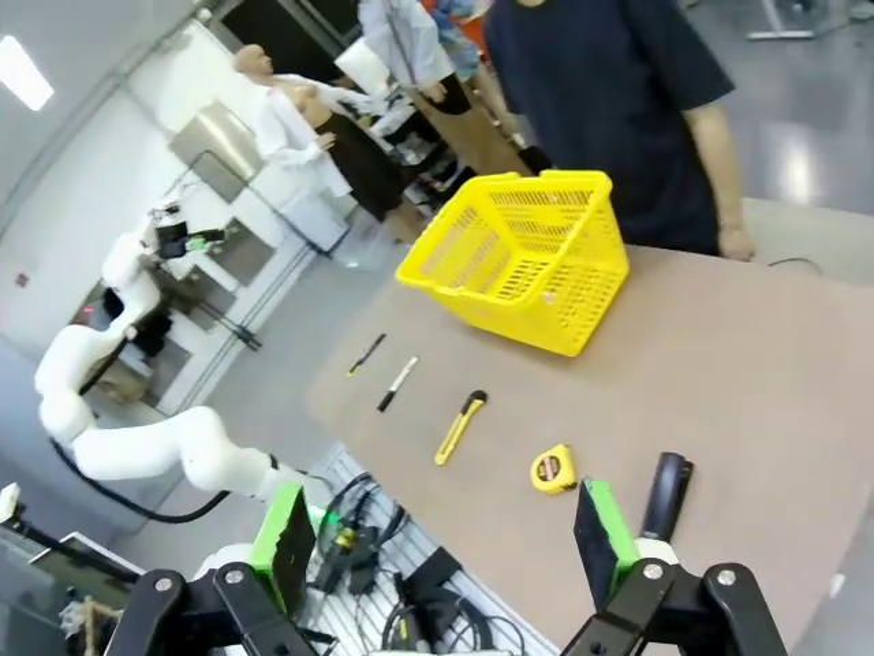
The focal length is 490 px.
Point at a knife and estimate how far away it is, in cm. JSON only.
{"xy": [460, 428], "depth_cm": 82.7}
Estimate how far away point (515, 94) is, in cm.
90.8
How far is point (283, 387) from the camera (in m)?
3.497
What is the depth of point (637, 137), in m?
0.778
